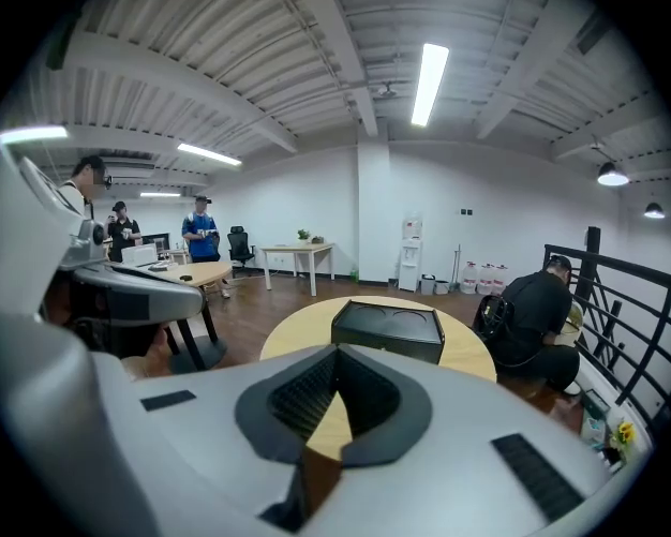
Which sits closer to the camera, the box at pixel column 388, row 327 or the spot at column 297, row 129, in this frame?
The box at pixel column 388, row 327
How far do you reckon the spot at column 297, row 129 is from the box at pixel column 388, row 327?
Around 12 ft
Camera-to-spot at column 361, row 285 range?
Around 9 ft
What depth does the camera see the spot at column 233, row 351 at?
Around 4 ft
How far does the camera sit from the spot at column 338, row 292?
Around 9 ft
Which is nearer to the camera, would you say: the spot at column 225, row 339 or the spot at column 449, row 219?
The spot at column 225, row 339
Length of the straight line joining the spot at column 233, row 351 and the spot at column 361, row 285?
Around 7 ft
